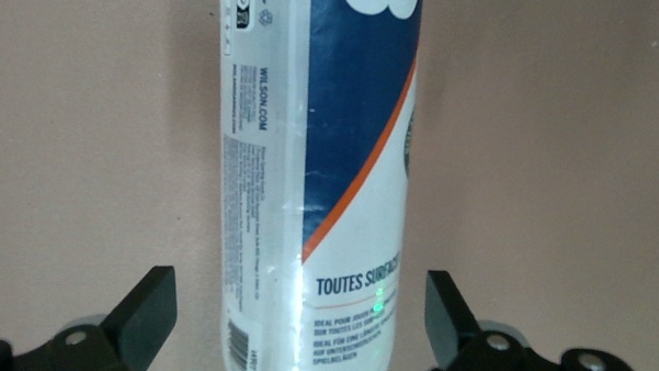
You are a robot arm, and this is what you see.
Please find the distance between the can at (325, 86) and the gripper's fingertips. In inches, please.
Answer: 3.4
